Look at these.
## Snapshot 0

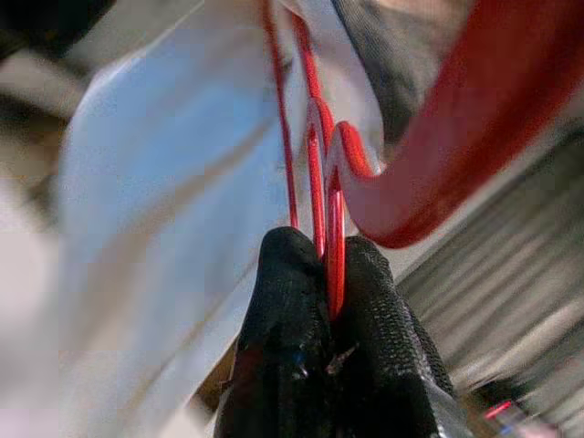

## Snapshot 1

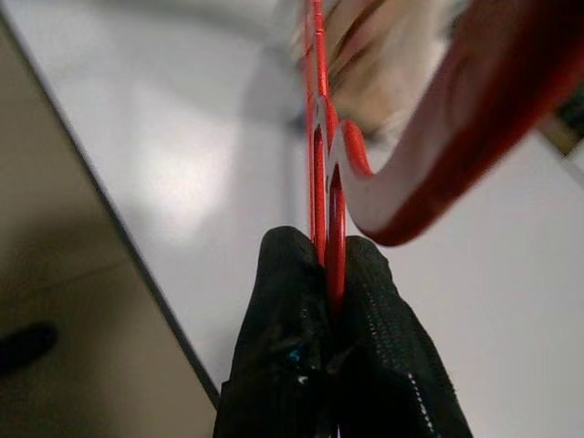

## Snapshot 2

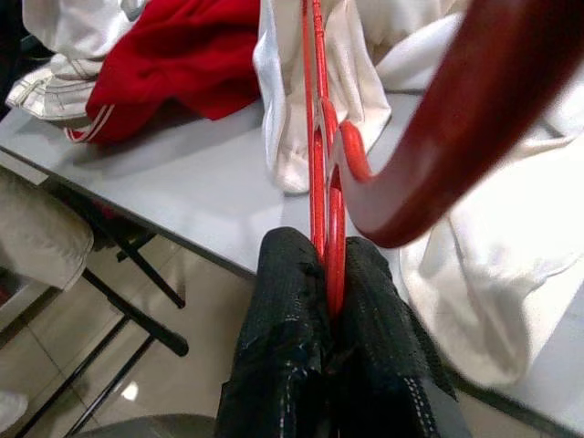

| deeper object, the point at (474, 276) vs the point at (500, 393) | The point at (474, 276). |
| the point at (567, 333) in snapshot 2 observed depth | 122 millimetres. |
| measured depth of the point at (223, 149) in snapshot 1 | 268 millimetres. |
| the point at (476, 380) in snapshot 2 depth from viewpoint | 121 millimetres. |
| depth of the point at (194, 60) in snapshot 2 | 291 millimetres. |
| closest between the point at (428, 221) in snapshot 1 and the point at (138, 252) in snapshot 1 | The point at (428, 221) in snapshot 1. |
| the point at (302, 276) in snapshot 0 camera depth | 70 millimetres. |
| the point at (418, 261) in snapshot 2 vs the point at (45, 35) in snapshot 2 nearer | The point at (418, 261) in snapshot 2. |
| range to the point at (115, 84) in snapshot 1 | 258 millimetres. |
